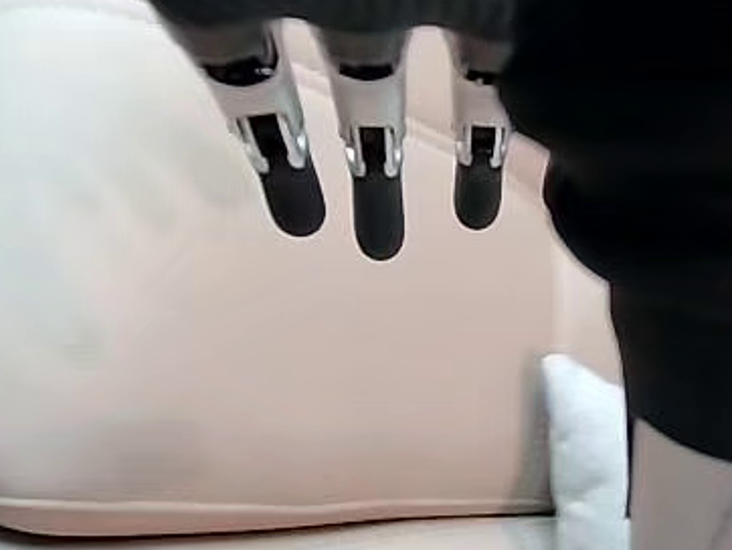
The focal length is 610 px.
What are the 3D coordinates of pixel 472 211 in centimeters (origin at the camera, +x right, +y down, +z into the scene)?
(3.1, -1.8, 17.6)

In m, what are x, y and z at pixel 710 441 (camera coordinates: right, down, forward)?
(0.035, 0.016, 0.055)

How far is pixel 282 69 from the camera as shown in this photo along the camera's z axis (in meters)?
0.128

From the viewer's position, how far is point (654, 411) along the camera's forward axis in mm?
60

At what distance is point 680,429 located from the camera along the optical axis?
58mm

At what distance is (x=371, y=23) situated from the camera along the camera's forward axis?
0.247 ft

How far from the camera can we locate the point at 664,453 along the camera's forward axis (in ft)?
0.199

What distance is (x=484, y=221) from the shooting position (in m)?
0.178

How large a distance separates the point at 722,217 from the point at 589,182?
1.3cm

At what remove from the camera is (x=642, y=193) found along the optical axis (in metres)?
0.053

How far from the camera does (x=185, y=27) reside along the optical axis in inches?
3.30

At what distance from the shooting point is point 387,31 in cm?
7.9

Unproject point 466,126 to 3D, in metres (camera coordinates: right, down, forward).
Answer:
(0.025, -0.037, 0.157)

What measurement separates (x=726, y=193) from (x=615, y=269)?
0.040 feet
